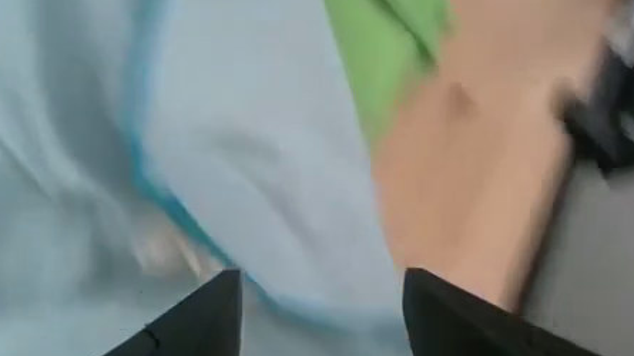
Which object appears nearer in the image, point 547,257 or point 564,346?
point 564,346

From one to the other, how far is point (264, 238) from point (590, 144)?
0.841ft

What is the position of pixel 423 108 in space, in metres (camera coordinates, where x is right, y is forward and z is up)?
(0.065, 0.295, 0.042)

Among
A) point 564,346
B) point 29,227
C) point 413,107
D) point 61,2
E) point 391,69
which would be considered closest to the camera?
point 564,346

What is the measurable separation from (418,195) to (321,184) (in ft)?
0.220

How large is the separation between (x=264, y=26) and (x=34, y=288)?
0.535 ft

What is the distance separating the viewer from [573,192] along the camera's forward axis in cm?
32.7

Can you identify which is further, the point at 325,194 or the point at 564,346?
the point at 325,194

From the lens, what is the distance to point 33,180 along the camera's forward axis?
7.54 inches

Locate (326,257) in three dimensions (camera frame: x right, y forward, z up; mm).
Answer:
(5, 233, -40)

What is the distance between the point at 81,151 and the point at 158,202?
0.041 m

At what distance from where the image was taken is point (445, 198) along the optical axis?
28.1cm

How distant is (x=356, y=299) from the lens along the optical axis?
0.235 metres

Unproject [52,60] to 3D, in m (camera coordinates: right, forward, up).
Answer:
(-0.124, 0.210, 0.055)

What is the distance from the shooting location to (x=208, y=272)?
8.24 inches

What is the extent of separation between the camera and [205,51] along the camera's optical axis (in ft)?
0.749

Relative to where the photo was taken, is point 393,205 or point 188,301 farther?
point 393,205

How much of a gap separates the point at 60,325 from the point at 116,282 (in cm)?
2.7

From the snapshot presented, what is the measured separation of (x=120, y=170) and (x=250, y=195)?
6.1cm

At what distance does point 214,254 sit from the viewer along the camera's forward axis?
21.3 centimetres

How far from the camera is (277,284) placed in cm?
21.9

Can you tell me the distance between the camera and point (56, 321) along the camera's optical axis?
0.178 meters

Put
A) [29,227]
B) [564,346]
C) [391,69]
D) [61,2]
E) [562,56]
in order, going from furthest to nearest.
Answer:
[562,56]
[391,69]
[61,2]
[29,227]
[564,346]
